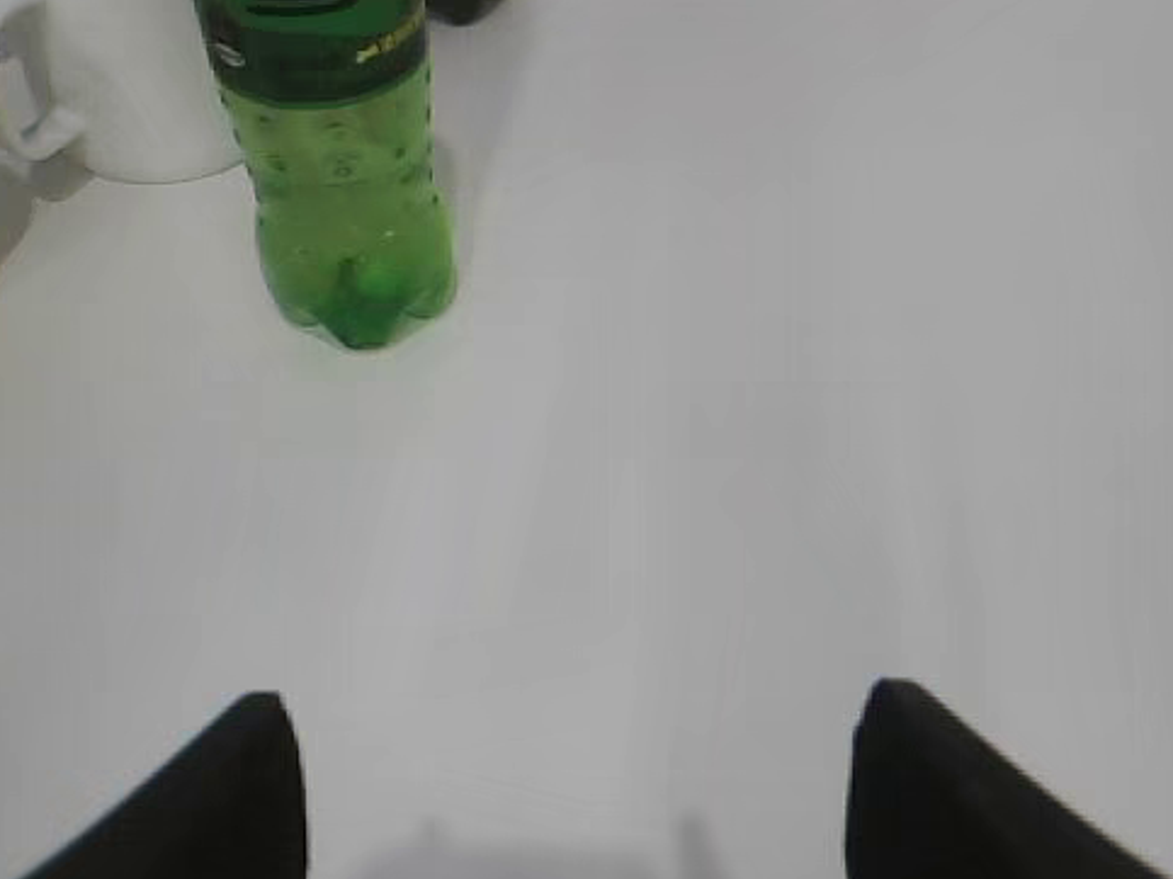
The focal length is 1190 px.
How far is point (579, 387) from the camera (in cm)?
34.0
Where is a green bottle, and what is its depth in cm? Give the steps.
Pixel: (336, 163)
Edges: (248, 175), (434, 154)
Apparent size = sqrt((434 - 248)^2 + (175 - 154)^2) = 187 px
True size ≈ 4.8 cm
Distance = focal length * true size / apparent size = 1190 * 4.8 / 187 = 30.5 cm
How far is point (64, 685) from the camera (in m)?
0.28
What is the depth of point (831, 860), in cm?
25.4
